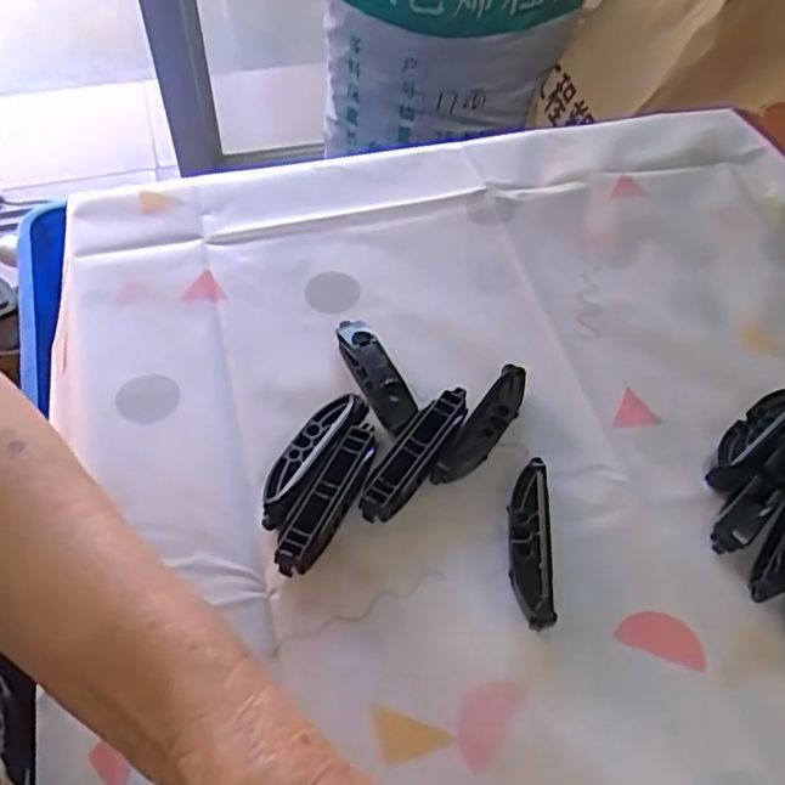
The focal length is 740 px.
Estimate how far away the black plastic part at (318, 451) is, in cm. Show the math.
Edge pixels: (360, 395), (261, 522)
Actual size ≈ 7.9 cm
Apparent size = √((360 − 261)² + (522 − 395)²) = 161 px
Depth = focal length × actual size / apparent size = 740 × 7.9 / 161 = 36.3 cm
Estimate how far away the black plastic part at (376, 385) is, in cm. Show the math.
Edge pixels: (341, 321), (405, 427)
Actual size ≈ 6.5 cm
Apparent size = √((405 − 341)² + (427 − 321)²) = 124 px
Depth = focal length × actual size / apparent size = 740 × 6.5 / 124 = 38.8 cm
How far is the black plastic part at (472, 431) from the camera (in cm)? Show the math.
Edge pixels: (521, 367), (436, 484)
Actual size ≈ 7.4 cm
Apparent size = √((521 − 436)² + (484 − 367)²) = 145 px
Depth = focal length × actual size / apparent size = 740 × 7.4 / 145 = 37.8 cm
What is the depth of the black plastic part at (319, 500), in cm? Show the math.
Edge pixels: (372, 425), (282, 574)
Actual size ≈ 8.2 cm
Apparent size = √((372 − 282)² + (574 − 425)²) = 174 px
Depth = focal length × actual size / apparent size = 740 × 8.2 / 174 = 34.9 cm
